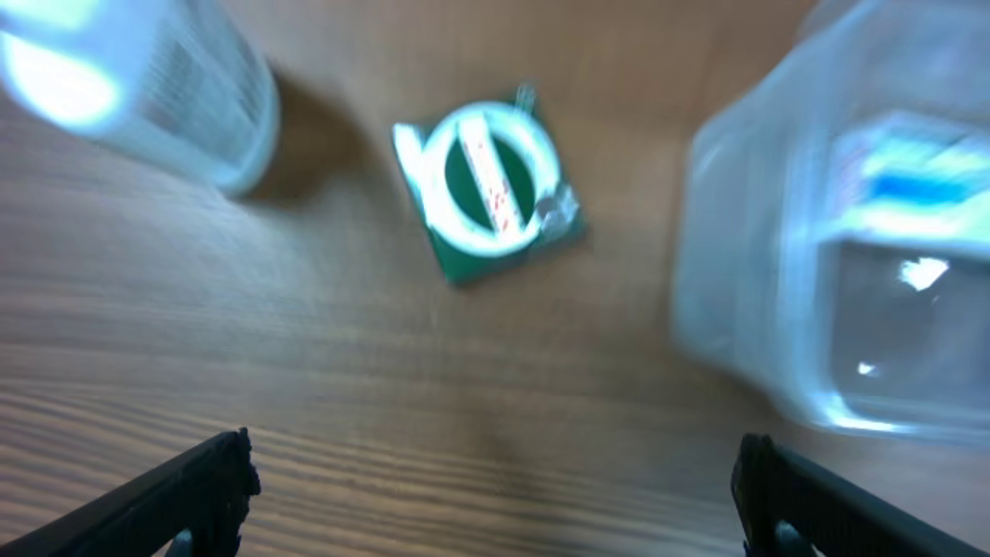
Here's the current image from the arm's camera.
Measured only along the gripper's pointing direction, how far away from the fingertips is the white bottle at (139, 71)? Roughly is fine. About 7 cm.
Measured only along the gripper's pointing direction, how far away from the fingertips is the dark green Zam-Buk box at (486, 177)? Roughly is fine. About 13 cm.
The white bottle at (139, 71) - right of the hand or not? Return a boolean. false
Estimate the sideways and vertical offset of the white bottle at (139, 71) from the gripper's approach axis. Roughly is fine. Left by 9 cm, up by 6 cm.
